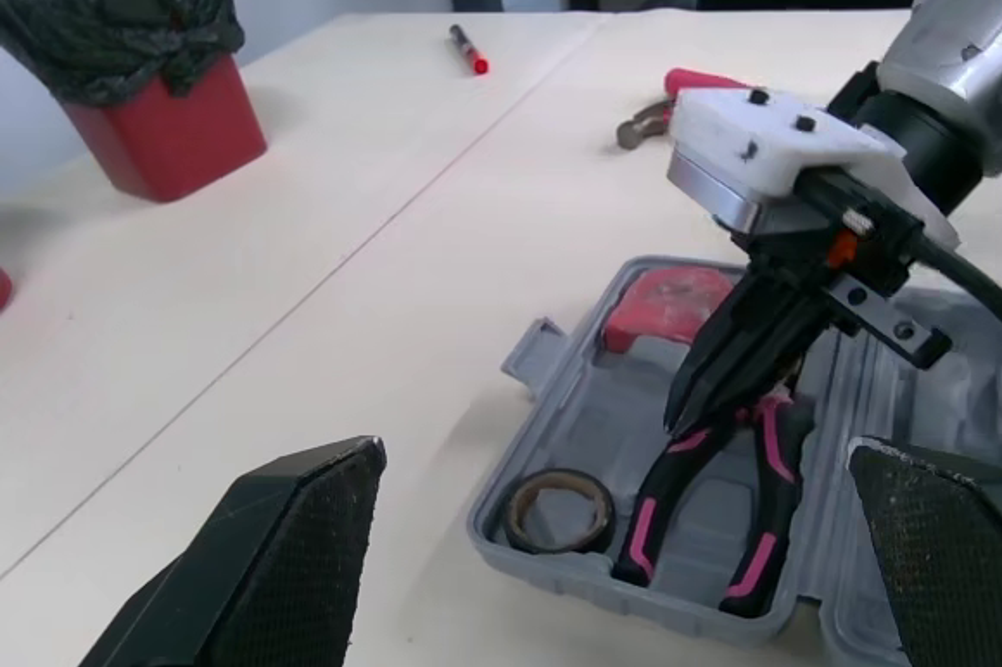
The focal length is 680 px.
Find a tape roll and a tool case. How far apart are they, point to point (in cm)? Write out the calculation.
Tape roll: at (581, 484), depth ≈ 26.9 cm
Tool case: at (596, 420), depth ≈ 29.7 cm
Offset in the image plane ≈ 2.6 cm
Depth offset = 29.7 - 26.9 = 2.8 cm
Distance = √(offset in the image plane² + depth offset²) = √(2.6² + 2.8²) = 3.8 cm
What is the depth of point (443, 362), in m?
0.346
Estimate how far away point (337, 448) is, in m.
0.091
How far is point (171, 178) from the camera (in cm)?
51.8
